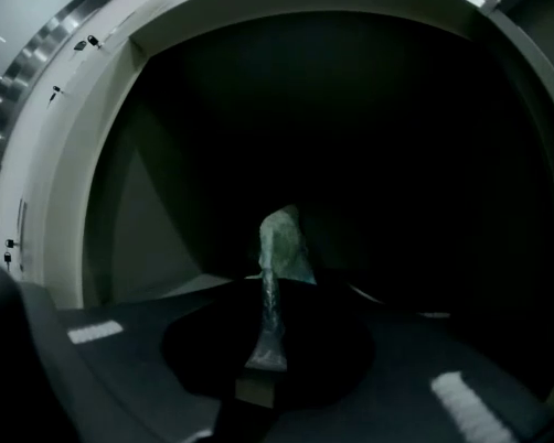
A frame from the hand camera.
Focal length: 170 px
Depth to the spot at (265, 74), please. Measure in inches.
3.9 in.

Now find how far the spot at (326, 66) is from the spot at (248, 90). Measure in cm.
6.8 cm.

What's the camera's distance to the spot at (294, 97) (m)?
0.124 m.

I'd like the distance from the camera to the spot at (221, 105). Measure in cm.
13.4 cm.

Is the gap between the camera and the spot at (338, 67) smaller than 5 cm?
No.

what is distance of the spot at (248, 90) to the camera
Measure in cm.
11.8 cm.

